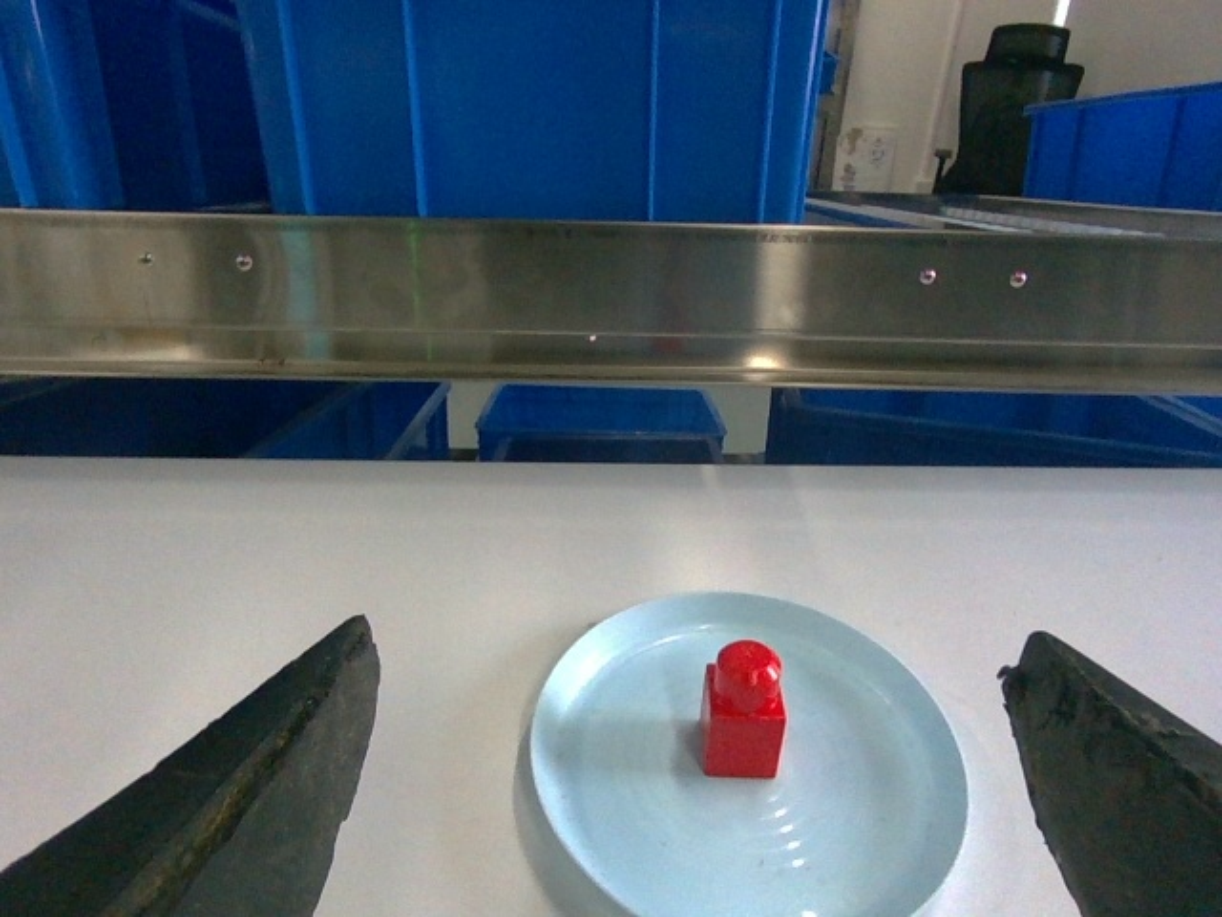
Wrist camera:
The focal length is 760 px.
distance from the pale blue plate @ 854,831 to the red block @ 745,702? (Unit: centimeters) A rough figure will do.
7 centimeters
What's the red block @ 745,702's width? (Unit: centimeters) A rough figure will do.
3 centimeters
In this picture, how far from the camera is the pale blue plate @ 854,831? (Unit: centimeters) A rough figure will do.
30 centimeters
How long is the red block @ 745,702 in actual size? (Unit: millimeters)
59 millimeters
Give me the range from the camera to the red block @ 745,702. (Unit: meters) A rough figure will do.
0.31 meters
